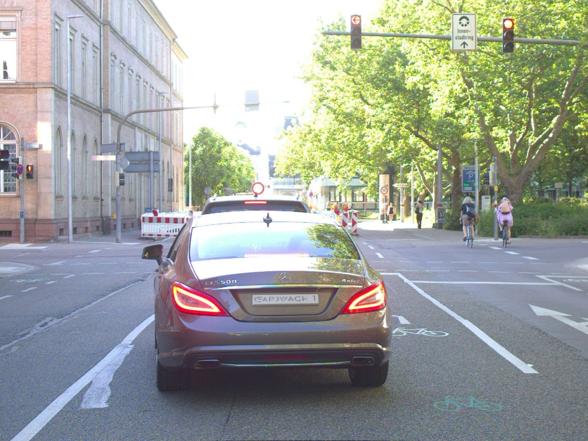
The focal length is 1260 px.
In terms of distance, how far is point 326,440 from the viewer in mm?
8116

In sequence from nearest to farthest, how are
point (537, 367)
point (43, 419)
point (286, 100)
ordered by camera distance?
point (43, 419) < point (537, 367) < point (286, 100)

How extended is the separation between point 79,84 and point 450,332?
38.7m

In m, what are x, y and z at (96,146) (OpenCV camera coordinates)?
(-8.84, -3.31, 56.34)

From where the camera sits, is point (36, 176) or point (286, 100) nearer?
point (36, 176)

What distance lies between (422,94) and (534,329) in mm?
53938

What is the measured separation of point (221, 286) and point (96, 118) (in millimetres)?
47320

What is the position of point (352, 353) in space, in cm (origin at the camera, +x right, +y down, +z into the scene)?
(43, 97, 923)

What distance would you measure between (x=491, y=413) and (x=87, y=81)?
151 feet

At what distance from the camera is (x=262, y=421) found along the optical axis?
8.85 m

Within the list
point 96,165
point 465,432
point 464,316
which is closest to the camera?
point 465,432

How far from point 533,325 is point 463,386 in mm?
5614

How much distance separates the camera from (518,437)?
27.2ft

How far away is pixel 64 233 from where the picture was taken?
157 ft

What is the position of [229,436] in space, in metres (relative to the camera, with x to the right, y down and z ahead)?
(-0.42, 1.40, 8.22)

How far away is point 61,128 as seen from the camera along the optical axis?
47.8 m

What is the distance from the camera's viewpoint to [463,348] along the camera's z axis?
13.2 m

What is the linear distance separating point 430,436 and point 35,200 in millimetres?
41007

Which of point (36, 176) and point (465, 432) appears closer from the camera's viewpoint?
point (465, 432)

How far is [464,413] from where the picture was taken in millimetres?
9222

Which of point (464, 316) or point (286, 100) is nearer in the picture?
point (464, 316)

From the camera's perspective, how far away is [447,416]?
360 inches

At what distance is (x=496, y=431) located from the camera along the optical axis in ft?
28.0
